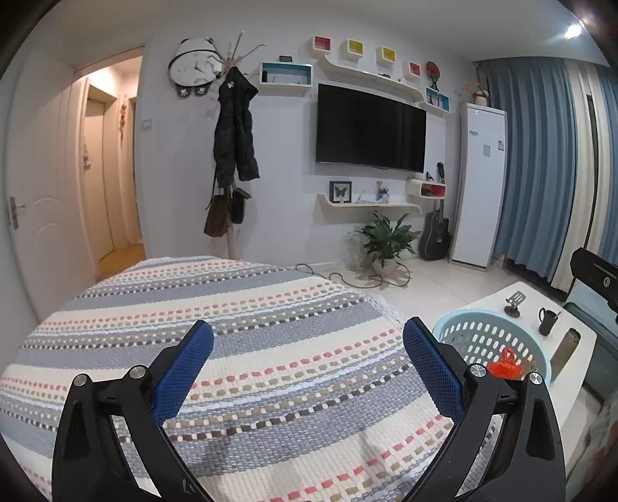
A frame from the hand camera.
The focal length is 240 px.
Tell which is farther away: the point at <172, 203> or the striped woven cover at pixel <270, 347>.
point at <172, 203>
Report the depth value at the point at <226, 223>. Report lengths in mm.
1348
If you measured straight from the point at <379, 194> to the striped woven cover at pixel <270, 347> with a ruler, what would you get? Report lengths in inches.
75
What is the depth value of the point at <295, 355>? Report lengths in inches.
9
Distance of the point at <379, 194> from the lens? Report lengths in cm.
193
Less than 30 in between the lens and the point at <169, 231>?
no
